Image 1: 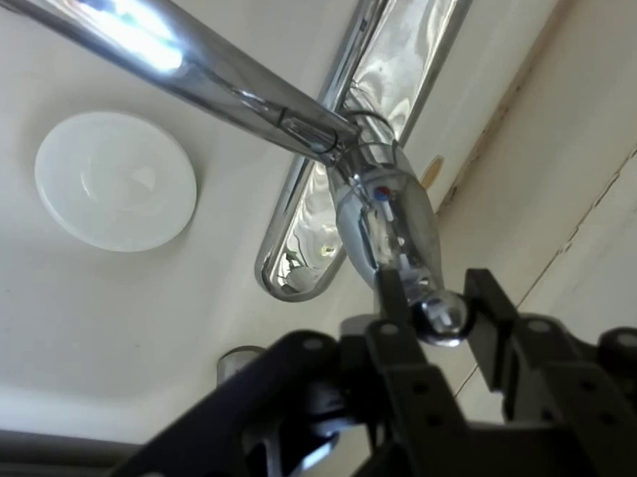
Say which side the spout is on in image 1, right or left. Left
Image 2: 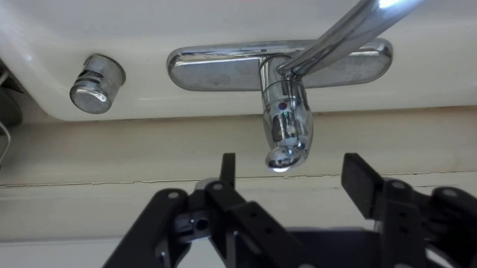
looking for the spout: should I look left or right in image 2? Right
